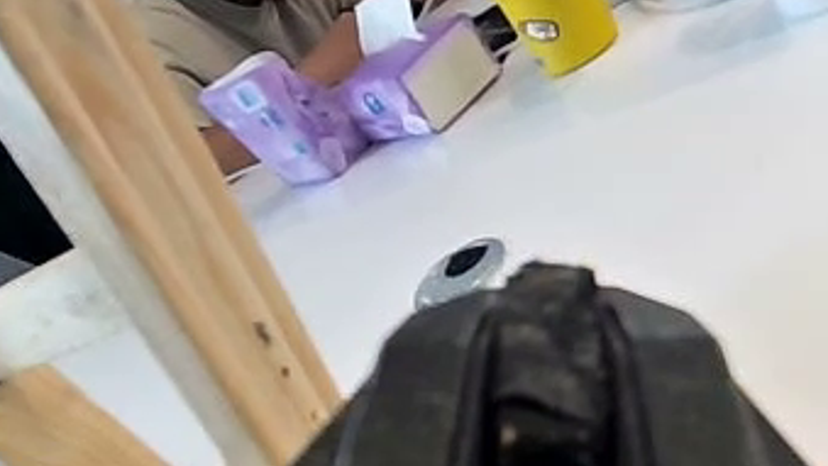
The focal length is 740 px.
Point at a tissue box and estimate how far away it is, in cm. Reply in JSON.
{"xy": [414, 86], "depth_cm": 61.2}
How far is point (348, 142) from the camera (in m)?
0.71
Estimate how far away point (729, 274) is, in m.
0.28
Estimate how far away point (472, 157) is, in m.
0.54
